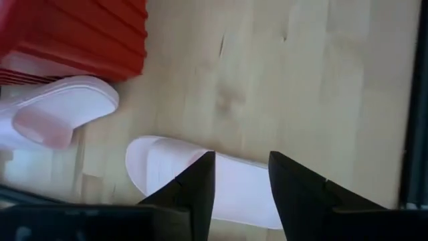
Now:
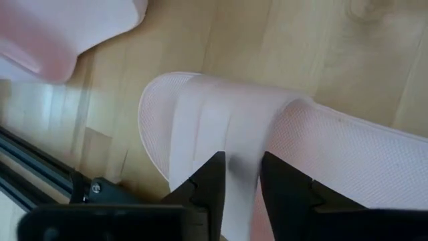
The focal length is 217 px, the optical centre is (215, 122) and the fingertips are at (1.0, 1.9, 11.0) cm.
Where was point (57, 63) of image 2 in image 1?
[60, 137]
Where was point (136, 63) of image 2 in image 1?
[115, 131]
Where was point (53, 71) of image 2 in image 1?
[55, 142]
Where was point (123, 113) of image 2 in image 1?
[109, 162]
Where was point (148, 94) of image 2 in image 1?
[130, 149]
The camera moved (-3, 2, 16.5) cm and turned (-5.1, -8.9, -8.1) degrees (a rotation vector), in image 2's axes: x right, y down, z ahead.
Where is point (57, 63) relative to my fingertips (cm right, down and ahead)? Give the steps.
Same point in image 1: (60, 137)
Lens distortion: small
Without the rotation = (60, 137) rotated by (5.1, 8.9, 8.1) degrees = (107, 99)
Parallax in x = 107 - 57 = 50 px
Pixels from centre = 107 - 215 = -108 px
Depth = (focal length * move right - pixels from centre * move ahead) / parallax = (217 * (-3) - (-108) * 16.5) / 50 = (-651 - (-1782)) / 50 = 1131 / 50 = 22.6 cm
Right of the camera ~ -16.8 cm
Down from the camera ~ -6.3 cm
From the fingertips = (right, down, depth) - fingertips = (-16.8, -6.3, 22.6) - (1.0, 1.9, 11.0) = (-17.8, -8.2, 11.6) cm
Between the fingers? no
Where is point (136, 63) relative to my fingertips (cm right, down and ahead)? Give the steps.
Same point in image 1: (115, 131)
Lens distortion: small
Without the rotation = (115, 131) rotated by (5.1, 8.9, 8.1) degrees = (154, 101)
Parallax in y = 101 - 63 = 38 px
Pixels from centre = 101 - 122 = -21 px
Depth = (focal length * move down - pixels from centre * move ahead) / parallax = (217 * 2 - (-21) * 16.5) / 38 = (434 - (-346.5)) / 38 = 780.5 / 38 = 20.5 cm
Right of the camera = (x - centre x) * depth / focal length = (136 - 215) * 20.5 / 217 = -7.5 cm
Down from the camera = (y - centre y) * depth / focal length = (63 - 122) * 20.5 / 217 = -5.6 cm
From the fingertips = (right, down, depth) - fingertips = (-7.5, -5.6, 20.5) - (1.0, 1.9, 11.0) = (-8.5, -7.5, 9.5) cm
Between the fingers? no
